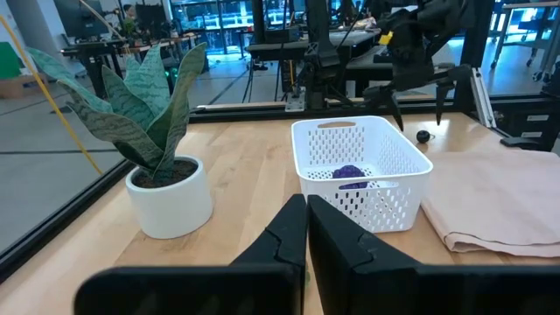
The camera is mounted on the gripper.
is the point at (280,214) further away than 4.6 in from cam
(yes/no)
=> No
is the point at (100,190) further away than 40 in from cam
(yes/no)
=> No
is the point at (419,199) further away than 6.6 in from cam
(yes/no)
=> Yes
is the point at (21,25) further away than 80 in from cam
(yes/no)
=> Yes
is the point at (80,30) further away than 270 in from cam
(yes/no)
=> No
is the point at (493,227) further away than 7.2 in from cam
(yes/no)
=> Yes
